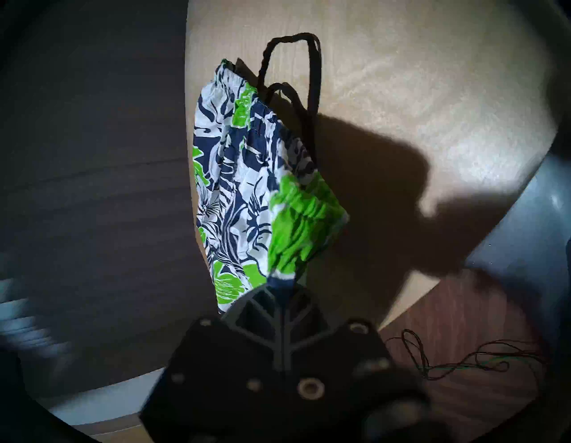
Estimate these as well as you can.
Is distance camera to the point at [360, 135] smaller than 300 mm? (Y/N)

Y

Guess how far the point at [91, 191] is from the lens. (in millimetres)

approximately 936 mm

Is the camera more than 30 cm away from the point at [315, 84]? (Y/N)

N

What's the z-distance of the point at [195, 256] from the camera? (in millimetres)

approximately 1600 mm

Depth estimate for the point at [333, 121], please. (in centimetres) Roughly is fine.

approximately 15 cm

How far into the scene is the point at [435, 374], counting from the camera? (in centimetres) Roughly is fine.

approximately 84 cm

